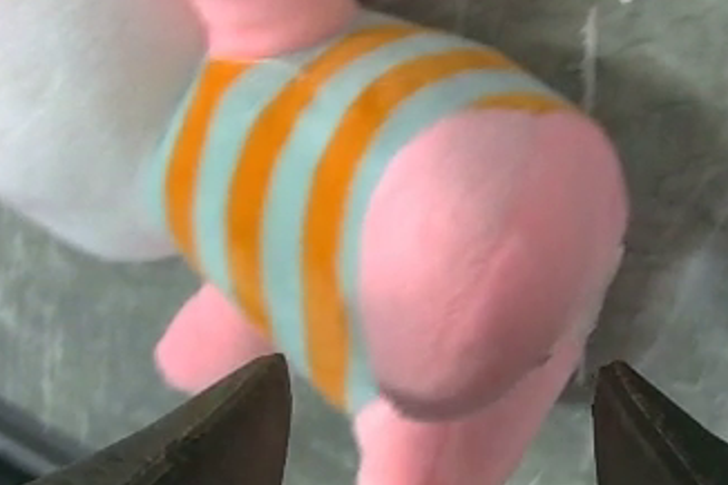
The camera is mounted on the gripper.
> Viewing this photo on a small screen that starts at the top and scrolls down, which of the pink toy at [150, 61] or the striped belly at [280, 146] comes into view first?
The pink toy
> Turn the image a quarter turn counterclockwise. Which of the striped belly or the pink toy would then be further right?
The striped belly
> If the camera had to face the pink toy squarely, which way would it rotate, right or left?
Left
> Which way should a wrist camera swing, right or left, to re-center its view from the striped belly to the pink toy?
Left
